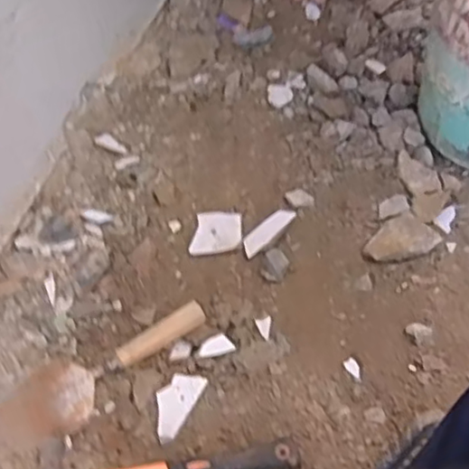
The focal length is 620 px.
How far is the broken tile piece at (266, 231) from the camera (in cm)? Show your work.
Endpoints: (244, 254), (294, 211)
Physical size ~ 9.2 cm
Apparent size = sqrt((294 - 244)**2 + (254 - 211)**2) = 66 px
Distance from the camera = focal length * physical size / apparent size = 620 * 9.2 / 66 = 86.4 cm
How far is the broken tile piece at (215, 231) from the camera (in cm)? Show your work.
Endpoints: (190, 242), (241, 242)
Physical size ~ 7.3 cm
Apparent size = 241 - 190 = 51 px
Distance from the camera = focal length * physical size / apparent size = 620 * 7.3 / 51 = 88.7 cm
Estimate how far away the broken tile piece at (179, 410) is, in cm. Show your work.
Endpoints: (199, 375), (160, 442)
Physical size ~ 9.5 cm
Apparent size = sqrt((199 - 160)**2 + (442 - 375)**2) = 78 px
Distance from the camera = focal length * physical size / apparent size = 620 * 9.5 / 78 = 75.5 cm
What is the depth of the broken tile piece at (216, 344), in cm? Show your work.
Endpoints: (197, 354), (234, 343)
Physical size ~ 4.8 cm
Apparent size = sqrt((234 - 197)**2 + (354 - 343)**2) = 39 px
Distance from the camera = focal length * physical size / apparent size = 620 * 4.8 / 39 = 76.3 cm
